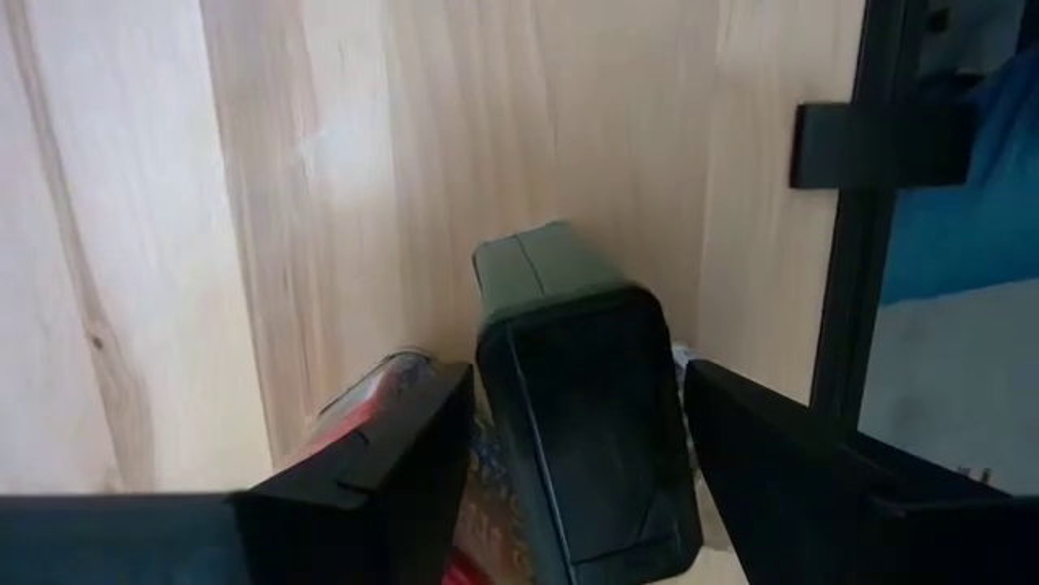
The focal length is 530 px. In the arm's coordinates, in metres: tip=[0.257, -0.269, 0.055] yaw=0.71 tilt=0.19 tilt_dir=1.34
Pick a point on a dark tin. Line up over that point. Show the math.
Dark tin: pixel (578, 424)
Spot straight below the gripper: (572, 389)
Offset right in the image ≈ -0.005 m
Offset up in the image ≈ 0.005 m (measured in the arm's xy plane; from this camera angle, the point appears below the landing spot)
Image right, in the arm's axes = (cos(yaw), sin(yaw)) = (cos(0.71), sin(0.71)) = (0.758, 0.652)
Image up, in the arm's axes = (-sin(yaw), cos(yaw)) = (-0.652, 0.758)
Move = offset right × image right + offset up × image up = -0.005 × (0.758, 0.652) + 0.005 × (-0.652, 0.758) = (-0.007, 0.001) m
New position = tip + move = (0.257, -0.269) + (-0.007, 0.001) = (0.250, -0.268) m
Length of the move = √((-0.007)² + 0.001²) = 0.007 m
Lined up to begin with (within 0.02 m)? 0.007 < 0.02, so yes
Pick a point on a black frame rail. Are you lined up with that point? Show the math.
Black frame rail: pixel (844, 244)
Spot straight below the gripper: (572, 389)
Offset right in the image ≈ 0.101 m
Offset up in the image ≈ 0.021 m
Image right, in the arm's axes = (cos(yaw), sin(yaw)) = (cos(0.71), sin(0.71)) = (0.758, 0.652)
Image up, in the arm's axes = (-sin(yaw), cos(yaw)) = (-0.652, 0.758)
Move = offset right × image right + offset up × image up = 0.101 × (0.758, 0.652) + 0.021 × (-0.652, 0.758) = (0.063, 0.082) m
New position = tip + move = (0.257, -0.269) + (0.063, 0.082) = (0.320, -0.187) m
Length of the move = √(0.063² + 0.082²) = 0.103 m
Lined up (within 0.02 m)? 0.103 ≥ 0.02, so no
